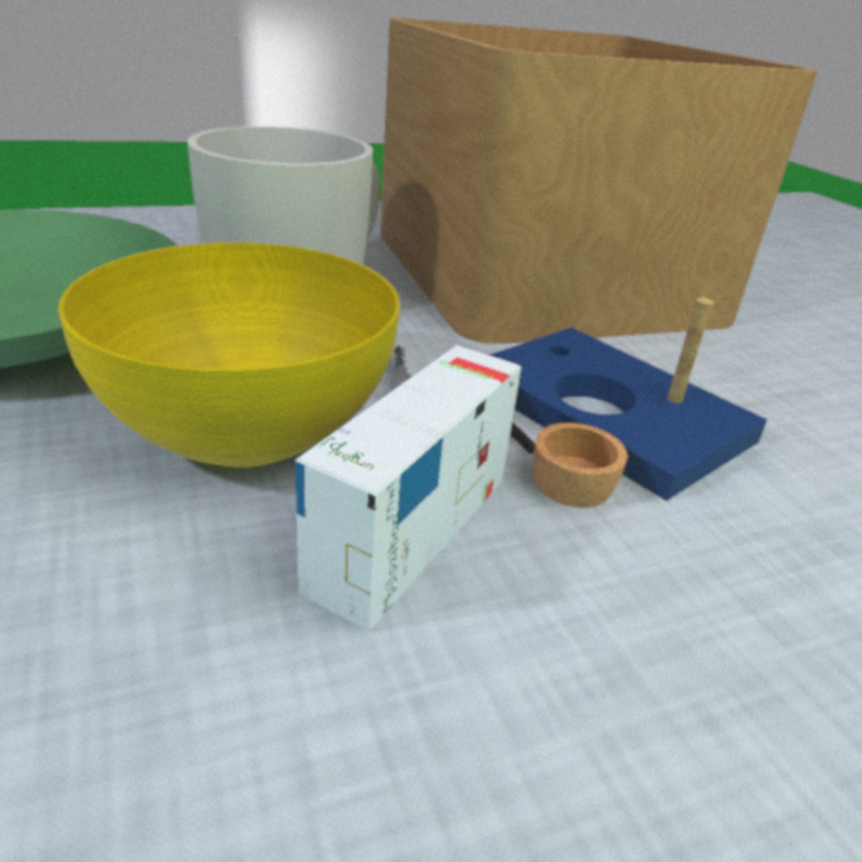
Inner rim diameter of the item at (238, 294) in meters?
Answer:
0.11 meters
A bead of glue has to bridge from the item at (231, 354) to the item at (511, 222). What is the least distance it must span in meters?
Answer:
0.08 meters
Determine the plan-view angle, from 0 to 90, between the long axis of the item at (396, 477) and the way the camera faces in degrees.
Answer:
27 deg
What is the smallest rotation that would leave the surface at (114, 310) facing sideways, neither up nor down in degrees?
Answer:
14 deg
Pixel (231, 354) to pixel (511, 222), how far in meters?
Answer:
0.14 meters
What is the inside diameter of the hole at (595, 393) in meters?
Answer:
0.04 meters
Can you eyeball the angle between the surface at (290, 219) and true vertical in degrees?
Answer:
2 deg
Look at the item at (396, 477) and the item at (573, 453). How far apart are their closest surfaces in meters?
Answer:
0.01 meters
